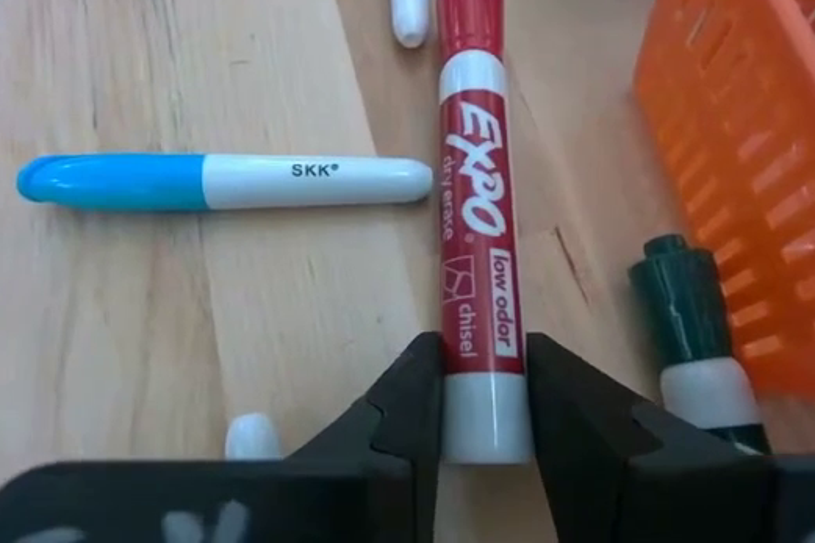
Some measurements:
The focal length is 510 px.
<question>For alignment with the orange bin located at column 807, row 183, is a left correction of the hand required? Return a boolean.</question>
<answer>False</answer>
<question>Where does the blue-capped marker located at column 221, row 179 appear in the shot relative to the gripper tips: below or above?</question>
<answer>Above</answer>
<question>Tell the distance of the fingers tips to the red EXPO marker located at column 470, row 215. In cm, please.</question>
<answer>~2.9cm</answer>
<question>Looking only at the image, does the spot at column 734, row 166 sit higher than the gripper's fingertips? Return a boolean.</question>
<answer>True</answer>
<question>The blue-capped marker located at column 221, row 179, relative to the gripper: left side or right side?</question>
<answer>Left</answer>
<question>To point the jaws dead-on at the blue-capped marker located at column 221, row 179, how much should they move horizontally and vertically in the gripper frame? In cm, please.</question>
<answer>5.6cm left, 3.5cm up</answer>
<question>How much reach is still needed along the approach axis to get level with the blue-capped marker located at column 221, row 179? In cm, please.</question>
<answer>~1.1cm</answer>
